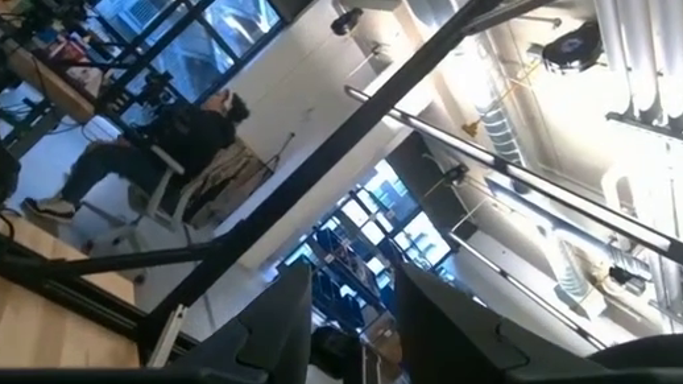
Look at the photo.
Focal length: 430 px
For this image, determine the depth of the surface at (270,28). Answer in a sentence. The depth is 456 cm.
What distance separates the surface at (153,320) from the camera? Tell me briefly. Maybe 75 cm.
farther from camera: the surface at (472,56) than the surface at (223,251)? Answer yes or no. Yes
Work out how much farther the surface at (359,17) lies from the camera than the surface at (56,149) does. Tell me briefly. Around 212 cm, I think.
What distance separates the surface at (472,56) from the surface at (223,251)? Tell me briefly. Somewhere around 311 cm.
